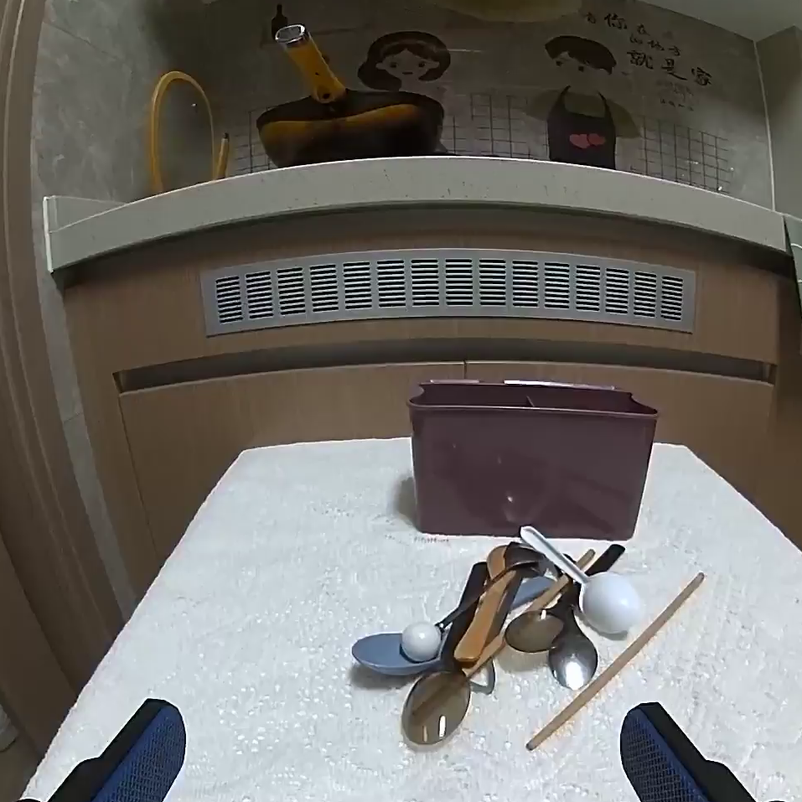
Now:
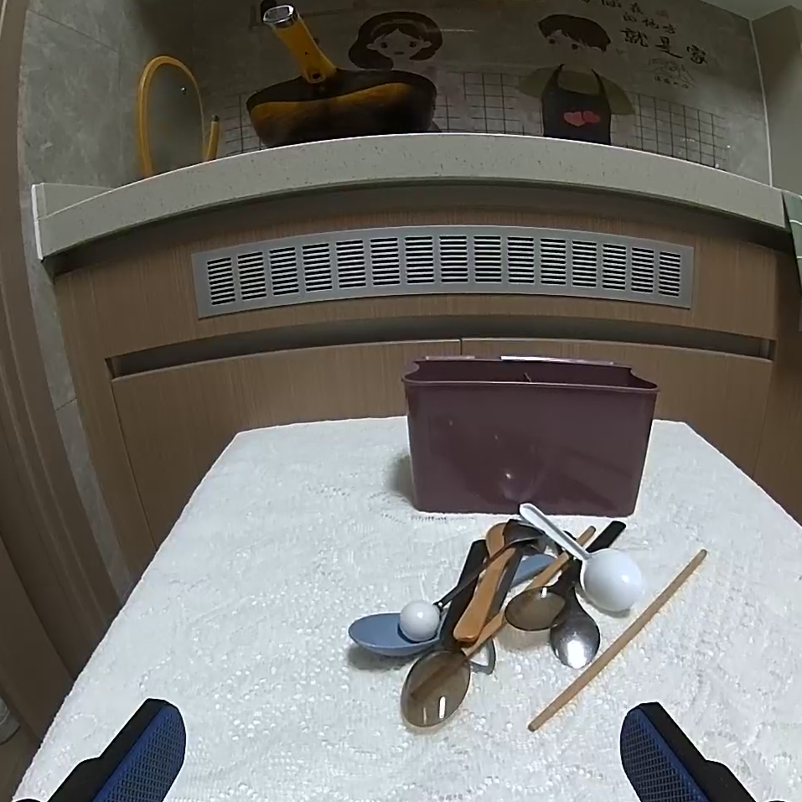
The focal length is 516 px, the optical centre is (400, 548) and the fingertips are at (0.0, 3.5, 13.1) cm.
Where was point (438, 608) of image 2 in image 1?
[439, 629]
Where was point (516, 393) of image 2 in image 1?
[519, 417]
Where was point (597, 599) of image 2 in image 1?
[596, 622]
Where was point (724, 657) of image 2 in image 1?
[720, 679]
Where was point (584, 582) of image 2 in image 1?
[583, 604]
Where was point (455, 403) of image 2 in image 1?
[459, 427]
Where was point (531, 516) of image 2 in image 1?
[532, 539]
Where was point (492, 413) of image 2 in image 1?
[495, 437]
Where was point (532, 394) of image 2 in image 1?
[534, 418]
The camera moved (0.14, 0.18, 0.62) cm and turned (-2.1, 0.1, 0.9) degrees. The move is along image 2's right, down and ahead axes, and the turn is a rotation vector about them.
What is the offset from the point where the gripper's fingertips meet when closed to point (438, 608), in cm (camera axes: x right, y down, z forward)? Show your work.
In image 1: (439, 629)
Lens distortion: small
Without the rotation = (439, 629) rotated by (2.1, -0.1, -0.9) degrees = (439, 609)
Shift in x = 439 - 438 = 1 px, too small to triangulate
Estimated depth ≈ 28.2 cm
Right of the camera = (x - centre x) × depth / focal length = (438 - 400) × 28.2 / 516 = 2.1 cm
Down from the camera = (y - centre y) × depth / focal length = (608 - 548) × 28.2 / 516 = 3.3 cm
Offset = (right, down, depth) - fingertips = (2.1, 3.3, 28.2) - (0.0, 3.5, 13.1) = (2.1, -0.2, 15.1) cm
Is that point where the fingertips would close? no
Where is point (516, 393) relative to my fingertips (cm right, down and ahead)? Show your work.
In image 1: (519, 417)
Lens distortion: small
Without the rotation = (519, 417) rotated by (2.1, -0.1, -0.9) degrees = (517, 395)
Shift in y = 395 - 393 = 2 px, too small to triangulate
Estimated depth ≈ 33.3 cm
Right of the camera ≈ 7.9 cm
Down from the camera ≈ -10.5 cm
Offset = (right, down, depth) - fingertips = (7.9, -10.5, 33.3) - (0.0, 3.5, 13.1) = (7.9, -14.0, 20.2) cm
Is that point where the fingertips would close? no
